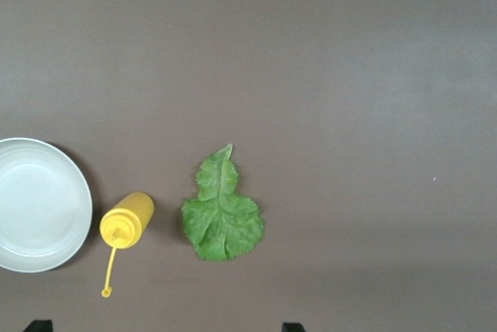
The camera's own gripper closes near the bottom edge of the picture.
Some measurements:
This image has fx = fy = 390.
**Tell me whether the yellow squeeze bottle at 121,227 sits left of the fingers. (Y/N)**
Y

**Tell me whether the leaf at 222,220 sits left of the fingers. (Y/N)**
N

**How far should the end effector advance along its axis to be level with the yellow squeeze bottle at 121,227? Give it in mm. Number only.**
266

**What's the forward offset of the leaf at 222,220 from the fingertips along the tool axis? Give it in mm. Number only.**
400

